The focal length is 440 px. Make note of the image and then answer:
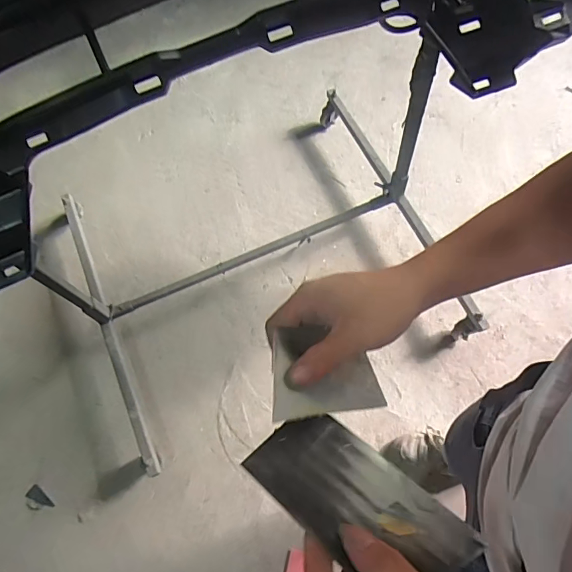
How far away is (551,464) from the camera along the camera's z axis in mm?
324

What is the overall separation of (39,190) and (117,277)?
1.331 feet

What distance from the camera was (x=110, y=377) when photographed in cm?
135.0

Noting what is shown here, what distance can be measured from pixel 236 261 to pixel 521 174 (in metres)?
1.079

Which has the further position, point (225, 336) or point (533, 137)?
point (533, 137)

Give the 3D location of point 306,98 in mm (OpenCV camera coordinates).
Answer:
(82, -756, 1764)

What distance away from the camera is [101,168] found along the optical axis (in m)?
1.558

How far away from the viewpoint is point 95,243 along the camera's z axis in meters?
1.500

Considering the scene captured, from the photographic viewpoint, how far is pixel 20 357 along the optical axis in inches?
54.15

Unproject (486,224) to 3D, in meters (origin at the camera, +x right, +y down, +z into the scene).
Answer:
(0.162, -0.050, 0.353)

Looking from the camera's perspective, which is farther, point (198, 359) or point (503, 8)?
point (198, 359)

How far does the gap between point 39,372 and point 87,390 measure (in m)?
0.169

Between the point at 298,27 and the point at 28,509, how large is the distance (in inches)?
55.93

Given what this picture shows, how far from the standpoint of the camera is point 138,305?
135.1cm

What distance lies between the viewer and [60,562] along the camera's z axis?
3.872ft

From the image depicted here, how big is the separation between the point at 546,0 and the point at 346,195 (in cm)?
109.6

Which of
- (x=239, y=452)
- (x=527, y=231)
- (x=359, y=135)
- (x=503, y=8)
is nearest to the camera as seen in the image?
(x=527, y=231)

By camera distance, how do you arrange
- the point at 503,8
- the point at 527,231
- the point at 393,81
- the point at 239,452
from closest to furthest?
the point at 527,231, the point at 503,8, the point at 239,452, the point at 393,81

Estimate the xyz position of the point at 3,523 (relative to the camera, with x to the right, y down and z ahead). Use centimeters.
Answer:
(-79.8, 67.1, 123.6)

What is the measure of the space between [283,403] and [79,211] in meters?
1.426

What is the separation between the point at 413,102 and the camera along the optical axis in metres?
1.074

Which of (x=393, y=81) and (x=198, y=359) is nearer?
(x=198, y=359)

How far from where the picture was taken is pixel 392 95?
5.491ft
